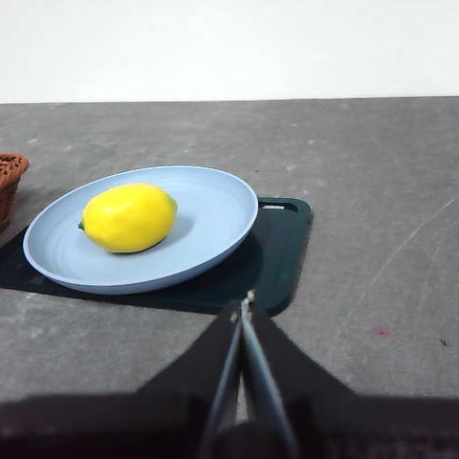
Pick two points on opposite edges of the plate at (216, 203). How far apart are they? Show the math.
Physical span ≈ 19.0 cm
Opposite edges: (24, 254), (257, 207)
Span in the image = √((257 − 24)² + (254 − 207)²) = 238 px
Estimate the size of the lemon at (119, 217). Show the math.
Physical span ≈ 7.3 cm
Opposite edges: (82, 217), (174, 217)
Span in the image = 174 − 82 = 92 px
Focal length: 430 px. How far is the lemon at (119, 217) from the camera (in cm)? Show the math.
Depth = focal length × physical span / span in the image = 430 × 7.3 / 92 = 34.1 cm
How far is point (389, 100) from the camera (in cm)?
68.3
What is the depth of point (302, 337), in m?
0.29
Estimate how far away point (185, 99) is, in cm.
77.9
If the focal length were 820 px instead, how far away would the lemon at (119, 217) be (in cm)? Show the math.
Depth = focal length × physical span / span in the image = 820 × 7.3 / 92 = 65.1 cm
